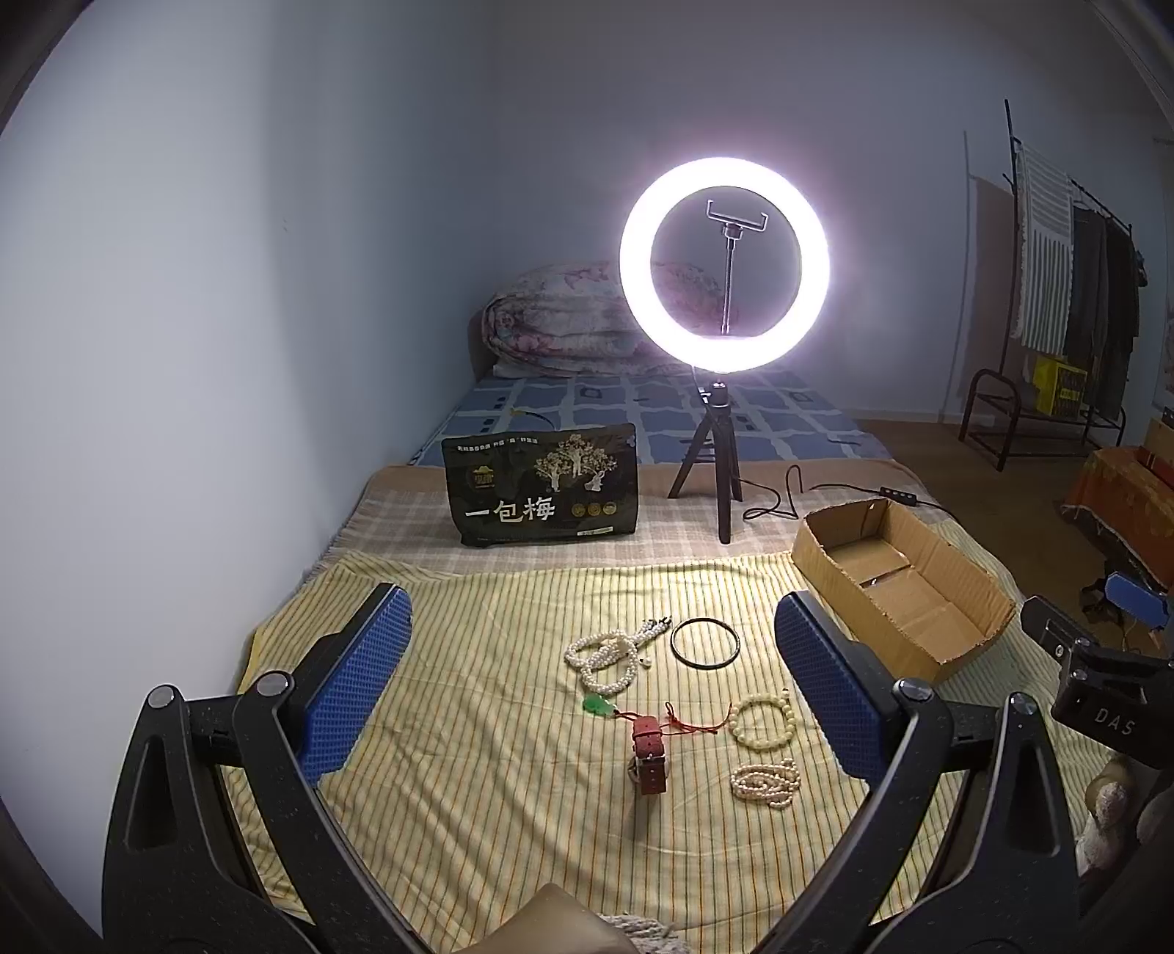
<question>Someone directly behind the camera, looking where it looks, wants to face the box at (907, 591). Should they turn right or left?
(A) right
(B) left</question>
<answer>A</answer>
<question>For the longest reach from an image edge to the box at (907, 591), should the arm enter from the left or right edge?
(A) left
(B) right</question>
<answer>A</answer>
